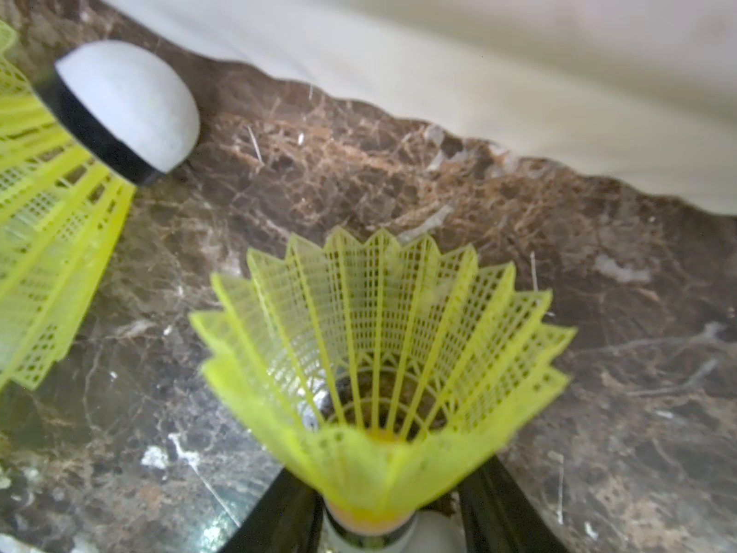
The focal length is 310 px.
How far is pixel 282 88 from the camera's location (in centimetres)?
8.7

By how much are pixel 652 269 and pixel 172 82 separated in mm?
131

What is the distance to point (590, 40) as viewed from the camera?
72 mm

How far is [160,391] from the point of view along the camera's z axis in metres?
0.11

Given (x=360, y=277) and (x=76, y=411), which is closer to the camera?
(x=360, y=277)

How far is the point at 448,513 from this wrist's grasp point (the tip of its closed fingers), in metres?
0.03

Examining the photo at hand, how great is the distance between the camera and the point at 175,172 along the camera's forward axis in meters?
0.10

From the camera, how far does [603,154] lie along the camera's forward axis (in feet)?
0.24

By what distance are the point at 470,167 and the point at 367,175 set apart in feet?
0.09

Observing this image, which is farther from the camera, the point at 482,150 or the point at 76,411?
the point at 76,411

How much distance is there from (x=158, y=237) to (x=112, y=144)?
0.03 metres

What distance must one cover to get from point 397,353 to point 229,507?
0.262 ft

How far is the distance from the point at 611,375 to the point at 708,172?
5.6 cm

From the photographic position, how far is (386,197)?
0.09 metres

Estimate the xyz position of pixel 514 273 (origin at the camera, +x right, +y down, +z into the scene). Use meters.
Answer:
(0.042, -0.001, 0.085)

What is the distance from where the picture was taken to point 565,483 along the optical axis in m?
0.09

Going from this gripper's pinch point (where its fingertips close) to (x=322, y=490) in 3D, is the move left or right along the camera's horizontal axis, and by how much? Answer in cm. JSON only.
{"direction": "left", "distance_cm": 1.8}

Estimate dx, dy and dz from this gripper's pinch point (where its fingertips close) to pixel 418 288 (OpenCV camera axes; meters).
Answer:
(0.006, -0.047, -0.005)

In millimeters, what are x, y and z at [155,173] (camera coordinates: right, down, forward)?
(-53, -24, 82)

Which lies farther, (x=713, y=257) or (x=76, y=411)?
(x=76, y=411)

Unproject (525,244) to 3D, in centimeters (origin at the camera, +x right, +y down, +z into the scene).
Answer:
(4.5, -0.8, 8.4)

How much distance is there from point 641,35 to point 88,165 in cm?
13.4

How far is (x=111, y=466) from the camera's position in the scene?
0.12m

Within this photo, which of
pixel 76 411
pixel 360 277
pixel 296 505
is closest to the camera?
pixel 296 505

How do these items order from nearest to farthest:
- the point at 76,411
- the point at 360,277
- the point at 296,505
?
the point at 296,505 < the point at 360,277 < the point at 76,411

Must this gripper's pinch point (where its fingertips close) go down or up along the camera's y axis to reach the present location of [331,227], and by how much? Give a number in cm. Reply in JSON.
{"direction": "up", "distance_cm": 6.4}

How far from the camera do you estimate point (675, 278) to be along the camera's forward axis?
3.12 inches
